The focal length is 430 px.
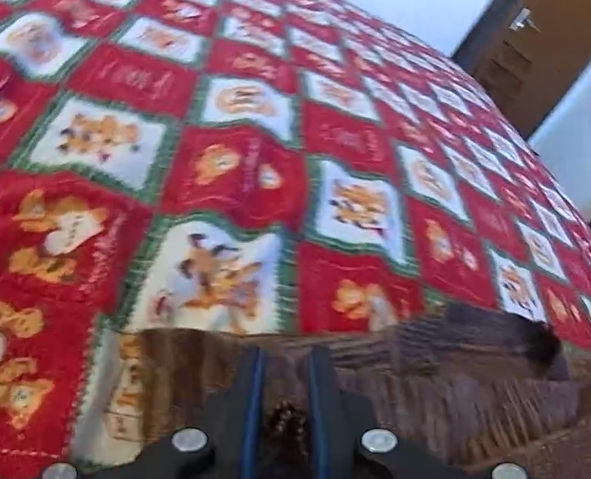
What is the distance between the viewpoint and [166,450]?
0.07m

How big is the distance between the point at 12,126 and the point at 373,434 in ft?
0.84

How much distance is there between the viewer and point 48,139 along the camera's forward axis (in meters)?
0.22

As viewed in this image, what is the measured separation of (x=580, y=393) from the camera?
0.785ft

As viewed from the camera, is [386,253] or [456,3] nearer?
[386,253]

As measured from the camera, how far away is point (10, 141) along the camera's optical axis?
0.20 metres

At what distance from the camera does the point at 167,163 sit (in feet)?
0.82

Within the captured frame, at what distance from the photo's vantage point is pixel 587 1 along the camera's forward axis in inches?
67.93

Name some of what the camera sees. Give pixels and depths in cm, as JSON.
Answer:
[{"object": "brown knit garment", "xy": [505, 402], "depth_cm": 20.5}, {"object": "bed", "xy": [158, 125], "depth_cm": 27.4}]

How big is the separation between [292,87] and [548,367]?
0.34 m

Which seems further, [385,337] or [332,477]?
[385,337]

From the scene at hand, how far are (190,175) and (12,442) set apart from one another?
18.1 cm

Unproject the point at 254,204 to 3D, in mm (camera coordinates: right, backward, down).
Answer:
(-24, -250, -21)

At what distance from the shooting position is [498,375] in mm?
240

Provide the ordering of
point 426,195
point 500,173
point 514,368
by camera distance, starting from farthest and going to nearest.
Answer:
1. point 500,173
2. point 426,195
3. point 514,368

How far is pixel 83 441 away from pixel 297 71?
0.41m

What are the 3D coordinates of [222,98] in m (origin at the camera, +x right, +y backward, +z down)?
(-0.059, -0.328, -0.114)

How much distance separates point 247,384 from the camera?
3.73 inches
